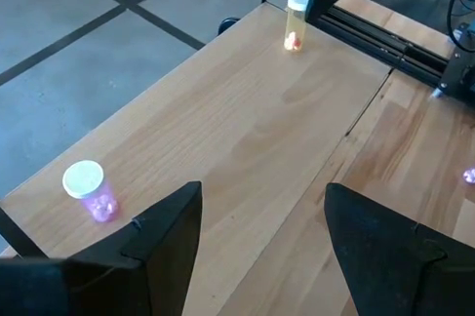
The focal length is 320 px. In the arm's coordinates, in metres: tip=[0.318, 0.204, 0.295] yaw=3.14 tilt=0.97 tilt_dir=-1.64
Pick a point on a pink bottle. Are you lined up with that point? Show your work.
Pink bottle: at (91, 191)
Where the gripper would land if lowered vertically: (237, 289)
Offset right in the image ~ -0.103 m
Offset up in the image ~ 0.048 m
Image right, in the arm's axes = (cos(yaw), sin(yaw)) = (cos(3.14), sin(3.14)) = (-1.000, 0.002)
Image up, in the arm's axes = (-sin(yaw), cos(yaw)) = (-0.002, -1.000)
Move = offset right * image right + offset up * image up = -0.103 * (-1.000, 0.002) + 0.048 * (-0.002, -1.000) = (0.103, -0.048) m
Target = tip + move = (0.318, 0.204) + (0.103, -0.048) = (0.421, 0.156) m
Distance to move = sqrt(0.103**2 + (-0.048)**2) = 0.114 m
Lined up (within 0.02 m)? 0.114 >= 0.02, so no
